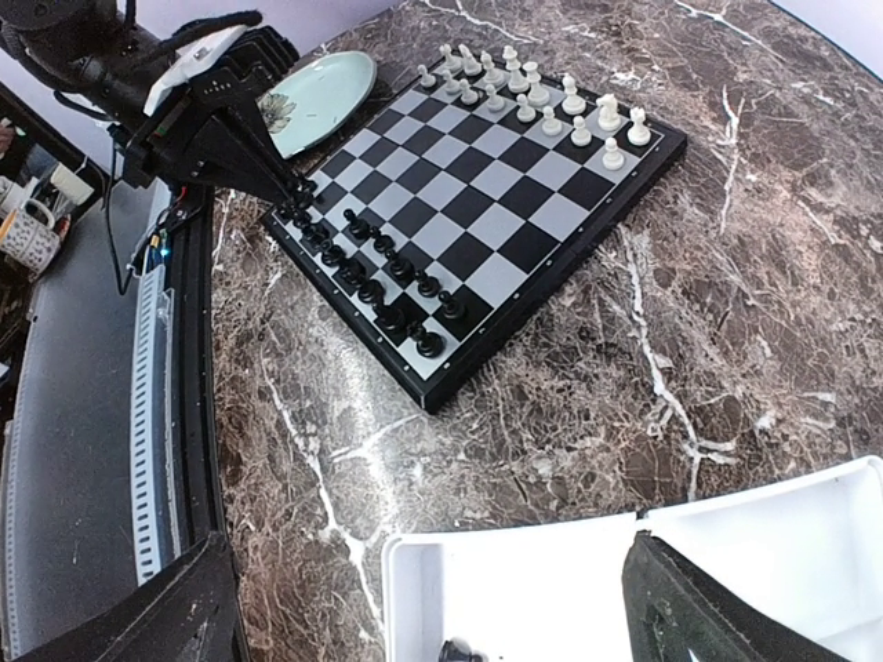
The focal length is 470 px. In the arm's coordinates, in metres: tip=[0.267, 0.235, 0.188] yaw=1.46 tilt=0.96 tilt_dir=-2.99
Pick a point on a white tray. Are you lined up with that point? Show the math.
White tray: at (531, 593)
Where the gripper would land, going straight down: (538, 558)
Error right in the image ≈ -0.005 m
Error up in the image ≈ -0.021 m
Image right, in the arm's axes = (cos(yaw), sin(yaw)) = (cos(1.46), sin(1.46)) = (0.111, 0.994)
Image up, in the arm's axes = (-sin(yaw), cos(yaw)) = (-0.994, 0.111)
Move = error right × image right + error up × image up = -0.005 × (0.111, 0.994) + (-0.021) × (-0.994, 0.111) = (0.020, -0.007) m
Target = tip + move = (0.267, 0.235) + (0.020, -0.007) = (0.287, 0.228) m
Length of the move = √(0.020² + (-0.007)²) = 0.021 m
Lined up (within 0.02 m)? 0.021 ≥ 0.02, so no
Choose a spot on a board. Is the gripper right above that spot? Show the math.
Board: at (494, 206)
Where the gripper would land, going straight down: (538, 558)
Error right in the image ≈ -0.009 m
Error up in the image ≈ 0.241 m
Image right, in the arm's axes = (cos(yaw), sin(yaw)) = (cos(1.46), sin(1.46)) = (0.111, 0.994)
Image up, in the arm's axes = (-sin(yaw), cos(yaw)) = (-0.994, 0.111)
Move = error right × image right + error up × image up = -0.009 × (0.111, 0.994) + 0.241 × (-0.994, 0.111) = (-0.241, 0.018) m
Target = tip + move = (0.267, 0.235) + (-0.241, 0.018) = (0.026, 0.253) m
Length of the move = √((-0.241)² + 0.018²) = 0.242 m
Lined up (within 0.02 m)? 0.242 ≥ 0.02, so no
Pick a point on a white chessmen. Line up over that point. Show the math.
White chessmen: at (639, 134)
Where the gripper would land, going straight down: (538, 558)
Error right in the image ≈ 0.112 m
Error up in the image ≈ 0.277 m
Image right, in the arm's axes = (cos(yaw), sin(yaw)) = (cos(1.46), sin(1.46)) = (0.111, 0.994)
Image up, in the arm's axes = (-sin(yaw), cos(yaw)) = (-0.994, 0.111)
Move = error right × image right + error up × image up = 0.112 × (0.111, 0.994) + 0.277 × (-0.994, 0.111) = (-0.263, 0.142) m
Target = tip + move = (0.267, 0.235) + (-0.263, 0.142) = (0.004, 0.377) m
Length of the move = √((-0.263)² + 0.142²) = 0.299 m
Already lined up (within 0.02 m)? 0.299 ≥ 0.02, so no
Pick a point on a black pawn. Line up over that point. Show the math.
Black pawn: at (428, 283)
Where the gripper would land, going straight down: (538, 558)
Error right in the image ≈ -0.058 m
Error up in the image ≈ 0.181 m
Image right, in the arm's axes = (cos(yaw), sin(yaw)) = (cos(1.46), sin(1.46)) = (0.111, 0.994)
Image up, in the arm's axes = (-sin(yaw), cos(yaw)) = (-0.994, 0.111)
Move = error right × image right + error up × image up = -0.058 × (0.111, 0.994) + 0.181 × (-0.994, 0.111) = (-0.186, -0.038) m
Target = tip + move = (0.267, 0.235) + (-0.186, -0.038) = (0.081, 0.197) m
Length of the move = √((-0.186)² + (-0.038)²) = 0.190 m
Already lined up (within 0.02 m)? 0.190 ≥ 0.02, so no
